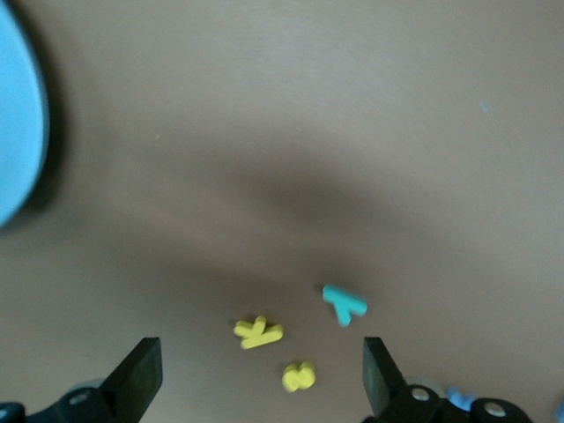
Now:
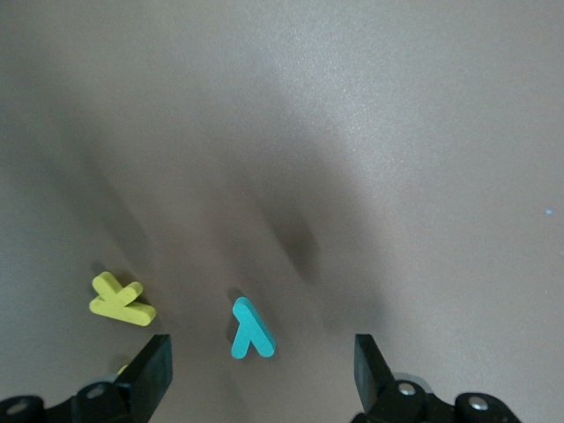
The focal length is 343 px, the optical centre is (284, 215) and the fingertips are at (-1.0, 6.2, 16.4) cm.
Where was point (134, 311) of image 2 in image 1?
[269, 334]
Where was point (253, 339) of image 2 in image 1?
[349, 307]
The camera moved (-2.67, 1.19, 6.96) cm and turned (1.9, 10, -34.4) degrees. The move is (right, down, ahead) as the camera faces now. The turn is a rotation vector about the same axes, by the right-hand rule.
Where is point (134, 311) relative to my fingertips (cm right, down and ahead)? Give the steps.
In image 1: (269, 334)
Lens distortion: small
With the camera's turn undone = (269, 334) rotated by (-1.9, -10, 34.4) degrees = (139, 302)
Parallax in y = 302 − 311 = -9 px, too small to triangulate
Estimated depth ≈ 18.4 cm
Right of the camera = (x − centre x) × depth / focal length = (134 − 284) × 18.4 / 343 = -8.0 cm
Down from the camera = (y − centre y) × depth / focal length = (311 − 215) × 18.4 / 343 = 5.1 cm
From the fingertips = (right, down, depth) − fingertips = (-8.0, 5.1, 18.4) − (-1.0, 6.2, 16.4) = (-7.0, -1.1, 2.0) cm
If I closed now, would that point be between the fingertips? no
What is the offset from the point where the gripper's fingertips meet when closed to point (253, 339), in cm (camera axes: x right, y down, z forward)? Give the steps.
In image 1: (349, 307)
Lens distortion: small
With the camera's turn undone = (349, 307) rotated by (-1.9, -10, 34.4) degrees = (225, 322)
Parallax in x = 225 − 253 = -28 px
Pixels from centre = 225 − 284 = -59 px
Depth = (focal length × move right − pixels from centre × move ahead) / parallax = (343 × (-2.67) − (-59) × 6.96) / (-28) = (-915.81 − (-410.64)) / (-28) = -505.17 / (-28) = 18.0 cm
Right of the camera = (x − centre x) × depth / focal length = (253 − 284) × 18.0 / 343 = -1.6 cm
Down from the camera = (y − centre y) × depth / focal length = (339 − 215) × 18.0 / 343 = 6.5 cm
From the fingertips = (right, down, depth) − fingertips = (-1.6, 6.5, 18.0) − (-1.0, 6.2, 16.4) = (-0.6, 0.3, 1.6) cm
If I closed now, would that point be between the fingertips? no
